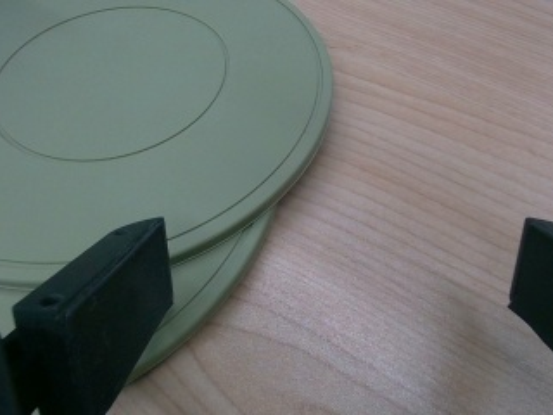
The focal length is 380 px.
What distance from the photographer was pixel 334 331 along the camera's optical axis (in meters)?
0.10

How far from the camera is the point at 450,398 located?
0.305 ft

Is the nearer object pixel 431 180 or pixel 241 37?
pixel 431 180

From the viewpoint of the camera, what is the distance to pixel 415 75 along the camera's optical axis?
0.512 feet

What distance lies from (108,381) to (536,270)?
83mm

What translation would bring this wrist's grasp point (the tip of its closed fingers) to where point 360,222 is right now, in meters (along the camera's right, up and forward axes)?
(0.009, 0.002, 0.010)

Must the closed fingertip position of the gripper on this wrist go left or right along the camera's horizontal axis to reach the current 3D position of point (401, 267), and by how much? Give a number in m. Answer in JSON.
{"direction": "right", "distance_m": 0.020}

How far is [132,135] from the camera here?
12.9cm

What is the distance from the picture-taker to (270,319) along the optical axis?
107mm

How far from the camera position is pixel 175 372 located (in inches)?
3.99

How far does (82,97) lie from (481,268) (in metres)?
0.15

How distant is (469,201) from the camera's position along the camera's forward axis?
123 mm

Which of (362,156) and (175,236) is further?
(362,156)

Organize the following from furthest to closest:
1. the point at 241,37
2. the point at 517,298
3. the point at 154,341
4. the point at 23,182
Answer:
the point at 241,37 → the point at 23,182 → the point at 154,341 → the point at 517,298

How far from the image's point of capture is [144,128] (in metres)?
0.13

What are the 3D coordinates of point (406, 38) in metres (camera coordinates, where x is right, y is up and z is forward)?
(0.061, 0.078, 0.169)

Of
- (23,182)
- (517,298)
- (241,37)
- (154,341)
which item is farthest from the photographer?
(241,37)

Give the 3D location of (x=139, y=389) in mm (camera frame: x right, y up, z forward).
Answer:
(-35, -47, 100)

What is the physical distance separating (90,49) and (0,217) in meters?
0.07

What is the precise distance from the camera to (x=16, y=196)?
0.386ft

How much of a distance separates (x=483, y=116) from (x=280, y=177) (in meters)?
0.09

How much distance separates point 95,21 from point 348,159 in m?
0.12

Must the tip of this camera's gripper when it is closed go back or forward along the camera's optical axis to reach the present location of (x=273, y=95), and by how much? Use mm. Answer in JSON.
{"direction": "forward", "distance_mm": 23}

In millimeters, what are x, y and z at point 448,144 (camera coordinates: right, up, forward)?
(65, 24, 136)

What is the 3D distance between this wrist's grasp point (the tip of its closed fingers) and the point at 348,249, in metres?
0.009

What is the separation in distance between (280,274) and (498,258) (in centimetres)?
6.8
